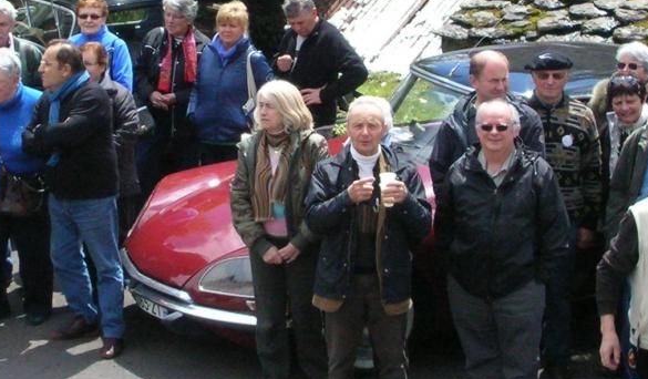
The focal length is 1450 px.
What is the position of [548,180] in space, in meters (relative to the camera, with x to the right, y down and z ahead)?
(1.03, -0.04, 6.70)

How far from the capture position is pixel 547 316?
755 cm

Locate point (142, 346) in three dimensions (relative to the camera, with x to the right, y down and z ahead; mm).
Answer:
(-1026, 883, 8221)

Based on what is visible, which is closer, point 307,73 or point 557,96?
point 557,96

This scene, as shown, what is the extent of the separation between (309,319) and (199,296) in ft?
2.35

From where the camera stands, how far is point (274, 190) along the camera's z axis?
7.12 metres

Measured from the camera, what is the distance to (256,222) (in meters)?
7.15

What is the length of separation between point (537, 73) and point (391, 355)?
1705 millimetres

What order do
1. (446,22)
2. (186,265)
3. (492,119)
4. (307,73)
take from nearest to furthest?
(492,119), (186,265), (307,73), (446,22)

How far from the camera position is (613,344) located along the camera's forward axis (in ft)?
20.1

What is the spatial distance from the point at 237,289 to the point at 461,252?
4.59ft

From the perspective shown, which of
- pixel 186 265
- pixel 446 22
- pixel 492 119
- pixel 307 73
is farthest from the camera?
pixel 446 22

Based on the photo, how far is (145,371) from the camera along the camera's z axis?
786cm

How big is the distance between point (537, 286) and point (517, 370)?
0.41 meters

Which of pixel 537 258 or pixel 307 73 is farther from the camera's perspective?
pixel 307 73

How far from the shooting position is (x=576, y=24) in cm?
1220

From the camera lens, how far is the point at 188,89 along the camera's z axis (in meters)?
9.48

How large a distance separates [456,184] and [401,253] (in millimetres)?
407

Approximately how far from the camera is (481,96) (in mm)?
7204

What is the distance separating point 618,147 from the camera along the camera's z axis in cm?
747

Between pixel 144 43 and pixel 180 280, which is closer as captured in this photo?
pixel 180 280

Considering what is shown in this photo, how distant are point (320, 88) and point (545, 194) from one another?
2.96 meters

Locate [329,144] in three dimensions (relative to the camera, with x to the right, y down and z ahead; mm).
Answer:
(33, -268, 8661)
